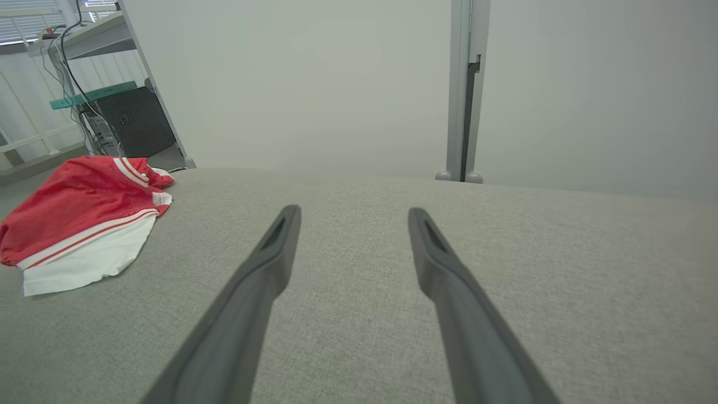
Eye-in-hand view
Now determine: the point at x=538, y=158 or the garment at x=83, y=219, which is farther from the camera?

point at x=538, y=158

